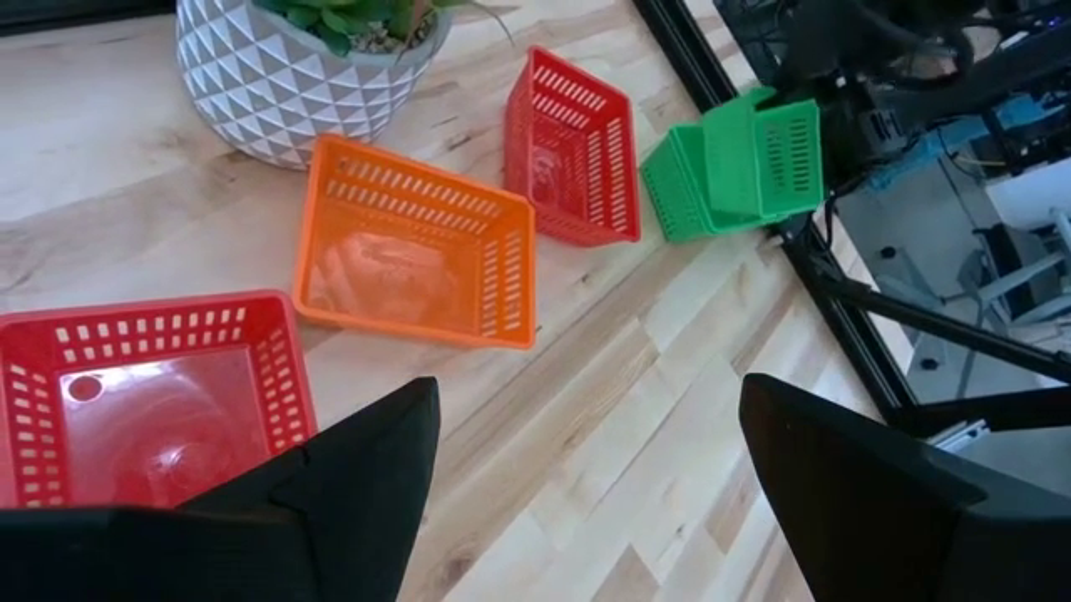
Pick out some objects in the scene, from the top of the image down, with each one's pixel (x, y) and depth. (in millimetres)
1. white geometric plant pot: [266, 86]; 280 mm
2. red plastic basket: [569, 149]; 532 mm
3. green plastic basket: [675, 176]; 544 mm
4. orange plastic basket: [392, 243]; 388 mm
5. office chair: [1014, 283]; 2467 mm
6. red plastic basket: [159, 403]; 283 mm

